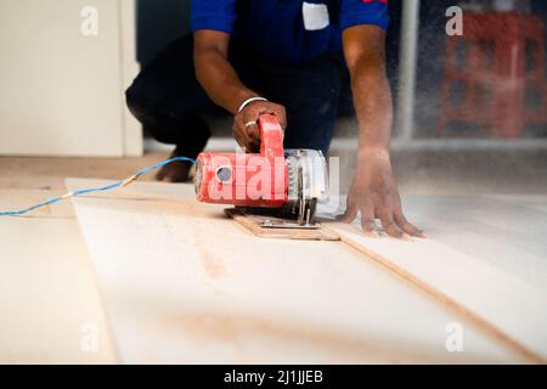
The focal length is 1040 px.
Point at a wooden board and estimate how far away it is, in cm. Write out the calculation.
Pixel: (253, 289)
Endpoints: (89, 249), (526, 359)
Size in pixels = sqrt((526 - 89)^2 + (359 - 249)^2) = 451 px
Real size: about 62.2 cm
Distance = focal length * real size / size in pixels = 1040 * 62.2 / 451 = 143.4 cm
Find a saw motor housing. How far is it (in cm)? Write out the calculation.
Pixel: (265, 176)
Endpoints: (196, 172), (327, 180)
Size in pixels = sqrt((327 - 196)^2 + (180 - 172)^2) = 131 px
Real size: about 22.0 cm
Distance = focal length * real size / size in pixels = 1040 * 22.0 / 131 = 174.7 cm
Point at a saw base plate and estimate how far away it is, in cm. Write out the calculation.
Pixel: (278, 226)
Endpoints: (225, 213), (339, 238)
Size in pixels = sqrt((339 - 225)^2 + (238 - 213)^2) = 117 px
Real size: about 20.0 cm
Distance = focal length * real size / size in pixels = 1040 * 20.0 / 117 = 177.8 cm
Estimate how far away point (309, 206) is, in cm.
176.6
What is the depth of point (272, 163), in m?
1.724
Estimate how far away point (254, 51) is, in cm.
245.7
